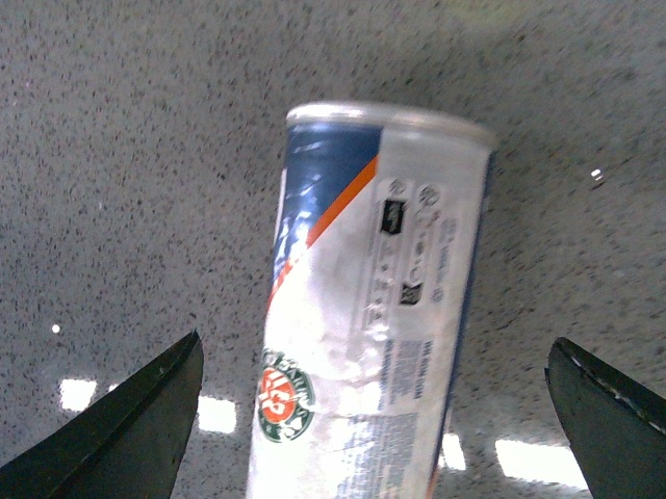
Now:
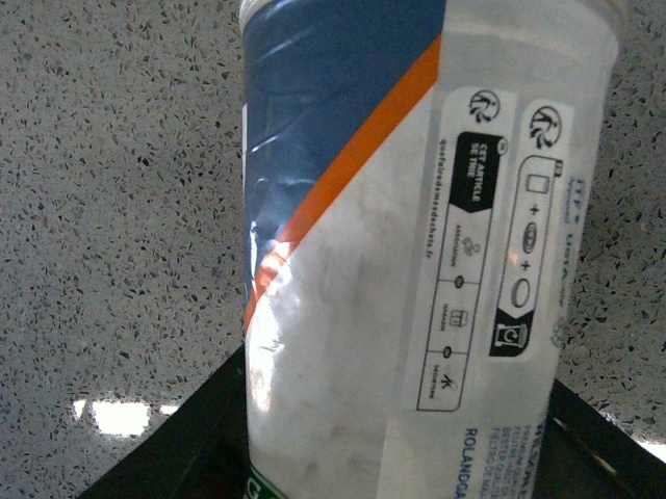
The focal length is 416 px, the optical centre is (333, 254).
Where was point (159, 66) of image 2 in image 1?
[239, 110]
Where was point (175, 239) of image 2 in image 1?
[240, 234]
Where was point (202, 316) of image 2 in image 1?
[254, 290]
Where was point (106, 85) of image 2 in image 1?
[198, 120]
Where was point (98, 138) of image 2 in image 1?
[188, 157]
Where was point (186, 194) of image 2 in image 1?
[251, 203]
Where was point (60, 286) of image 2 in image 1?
[148, 261]
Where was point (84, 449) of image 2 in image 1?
hidden
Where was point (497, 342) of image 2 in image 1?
moved
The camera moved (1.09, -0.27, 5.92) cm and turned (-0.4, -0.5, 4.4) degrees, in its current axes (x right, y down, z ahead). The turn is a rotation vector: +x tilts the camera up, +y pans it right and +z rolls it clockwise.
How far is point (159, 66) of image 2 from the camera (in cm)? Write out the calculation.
In image 1: (239, 110)
Lens distortion: small
With the camera's turn undone = (239, 110) rotated by (0.4, 0.5, -4.4) degrees = (232, 115)
Disparity in x = 232 − 159 = 73 px
Pixels from centre = 232 − 333 = -101 px
Depth = (focal length × move right − pixels from centre × move ahead) ÷ disparity = (416 × 1.09 − (-101) × 5.92) ÷ 73 = (453.44 − (-597.92)) ÷ 73 = 1051.36 ÷ 73 = 14.4 cm
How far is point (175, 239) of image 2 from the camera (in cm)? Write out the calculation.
In image 1: (240, 234)
Lens distortion: small
With the camera's turn undone = (240, 234) rotated by (0.4, 0.5, -4.4) degrees = (242, 238)
Disparity in x = 242 − 175 = 67 px
Pixels from centre = 242 − 333 = -91 px
Depth = (focal length × move right − pixels from centre × move ahead) ÷ disparity = (416 × 1.09 − (-91) × 5.92) ÷ 67 = (453.44 − (-538.72)) ÷ 67 = 992.16 ÷ 67 = 14.8 cm
